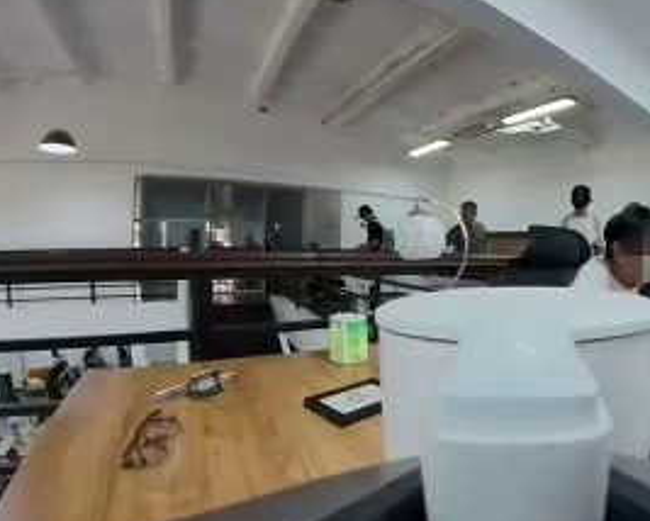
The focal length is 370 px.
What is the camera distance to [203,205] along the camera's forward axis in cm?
632.8

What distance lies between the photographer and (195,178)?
620.9 cm

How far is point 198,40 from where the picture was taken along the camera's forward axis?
4.75 meters

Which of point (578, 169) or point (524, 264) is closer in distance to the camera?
point (524, 264)

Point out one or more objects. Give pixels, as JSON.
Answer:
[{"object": "handle", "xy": [514, 463]}]

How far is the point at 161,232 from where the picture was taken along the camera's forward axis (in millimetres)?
6156

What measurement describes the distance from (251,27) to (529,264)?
14.904 feet

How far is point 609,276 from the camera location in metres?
0.91

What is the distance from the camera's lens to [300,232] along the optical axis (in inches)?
267.52

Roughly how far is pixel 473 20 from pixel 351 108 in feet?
14.42

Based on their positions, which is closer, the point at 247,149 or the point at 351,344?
the point at 351,344

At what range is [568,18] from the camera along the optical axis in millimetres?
1521

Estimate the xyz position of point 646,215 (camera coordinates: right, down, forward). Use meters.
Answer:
(0.939, -0.157, 0.812)

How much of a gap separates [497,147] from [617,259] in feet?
18.08

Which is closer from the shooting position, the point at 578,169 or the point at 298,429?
the point at 298,429

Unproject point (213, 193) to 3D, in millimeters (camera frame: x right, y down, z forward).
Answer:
(-1817, -1052, 6356)

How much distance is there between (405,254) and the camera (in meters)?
0.93

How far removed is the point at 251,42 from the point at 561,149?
14.996ft
